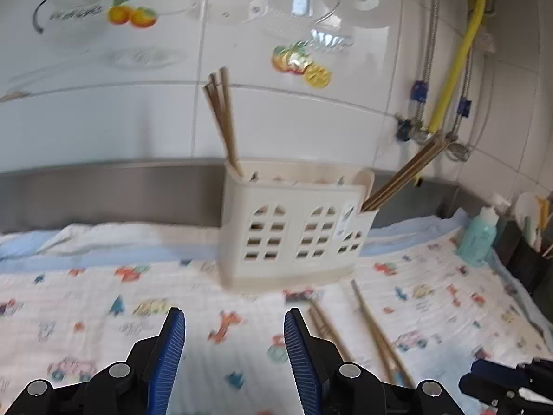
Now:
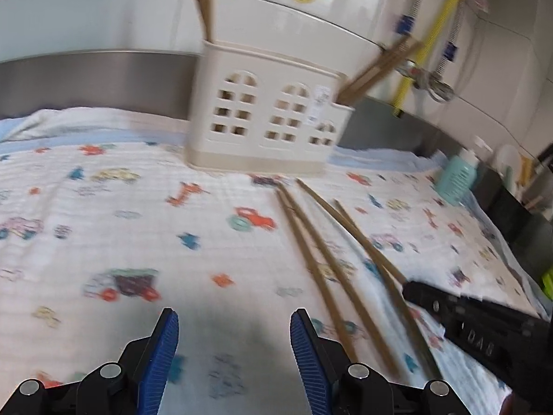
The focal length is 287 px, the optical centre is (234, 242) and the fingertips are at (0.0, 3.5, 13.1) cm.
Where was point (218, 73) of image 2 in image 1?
[248, 208]
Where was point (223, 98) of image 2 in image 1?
[254, 230]
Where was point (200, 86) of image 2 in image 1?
[230, 212]
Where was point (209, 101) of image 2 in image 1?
[240, 233]
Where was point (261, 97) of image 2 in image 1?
[290, 223]
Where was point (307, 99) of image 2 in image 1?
[334, 216]
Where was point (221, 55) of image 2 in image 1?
[249, 192]
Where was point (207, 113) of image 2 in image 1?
[239, 244]
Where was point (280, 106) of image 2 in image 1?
[309, 228]
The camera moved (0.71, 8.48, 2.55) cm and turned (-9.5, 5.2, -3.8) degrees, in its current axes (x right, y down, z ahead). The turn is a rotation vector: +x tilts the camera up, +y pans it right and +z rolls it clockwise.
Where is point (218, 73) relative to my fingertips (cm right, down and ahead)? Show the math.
Same point in image 1: (248, 208)
Lens distortion: too large to triangulate
Depth by eye ≈ 24.4 cm
Right of the camera ≈ -1.5 cm
Down from the camera ≈ -16.5 cm
From the fingertips = (right, down, depth) − fingertips = (-1.5, -16.5, 24.4) − (0.0, 3.5, 13.1) = (-1.5, -20.0, 11.3) cm
Between the fingers? no
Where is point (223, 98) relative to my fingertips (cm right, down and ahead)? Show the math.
Same point in image 1: (254, 230)
Lens distortion: too large to triangulate
Depth by eye ≈ 26.6 cm
Right of the camera ≈ -1.1 cm
Down from the camera ≈ -14.7 cm
From the fingertips = (right, down, depth) − fingertips = (-1.1, -14.7, 26.6) − (0.0, 3.5, 13.1) = (-1.1, -18.2, 13.5) cm
Between the fingers? no
